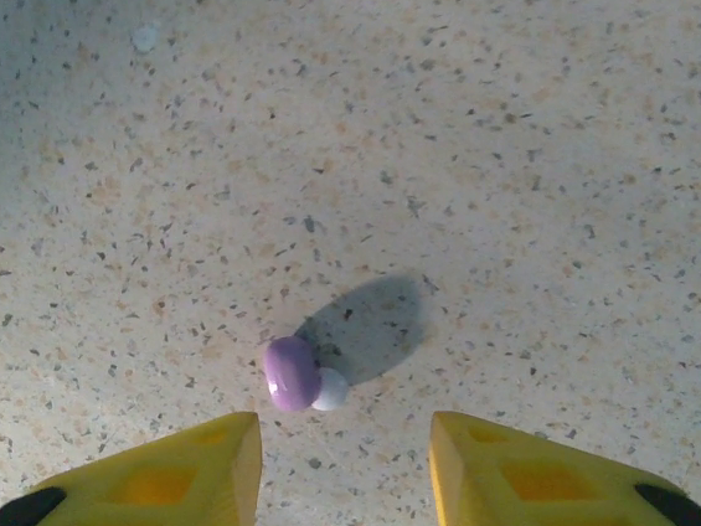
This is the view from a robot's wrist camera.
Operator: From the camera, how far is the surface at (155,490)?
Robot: 7.2cm
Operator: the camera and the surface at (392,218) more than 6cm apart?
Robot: Yes
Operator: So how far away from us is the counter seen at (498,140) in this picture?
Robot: 14.5cm
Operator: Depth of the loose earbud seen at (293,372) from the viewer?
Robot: 13.4cm
